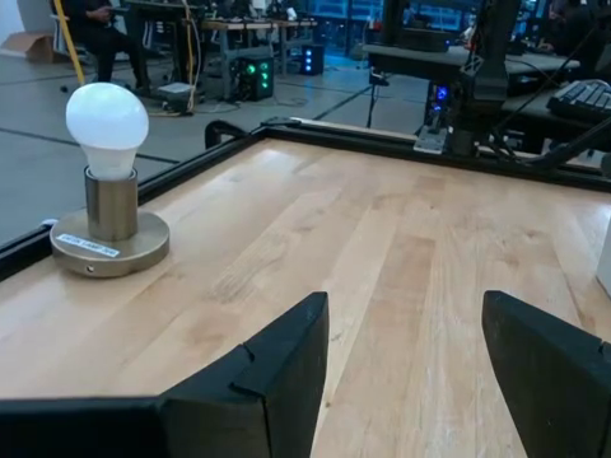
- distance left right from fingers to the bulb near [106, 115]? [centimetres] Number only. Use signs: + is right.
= -21.5
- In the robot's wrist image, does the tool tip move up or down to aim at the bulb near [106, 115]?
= up
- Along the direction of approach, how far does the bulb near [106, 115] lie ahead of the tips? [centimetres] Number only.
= 23.6
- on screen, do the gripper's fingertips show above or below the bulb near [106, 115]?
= below
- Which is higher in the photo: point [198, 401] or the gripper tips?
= the gripper tips
